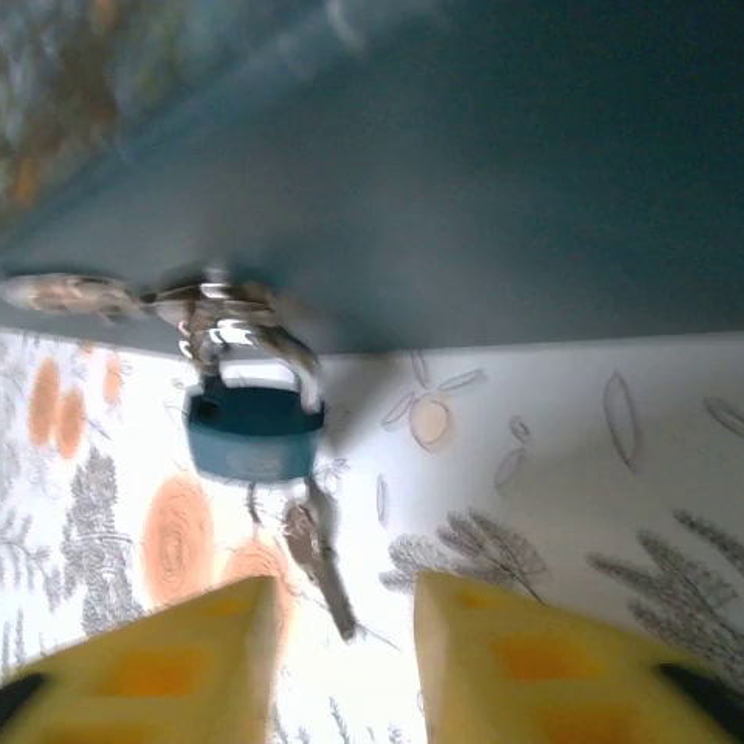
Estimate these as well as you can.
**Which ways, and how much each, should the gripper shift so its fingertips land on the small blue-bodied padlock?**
left: 1.7cm, then up: 1.8cm, then forward: 2.1cm

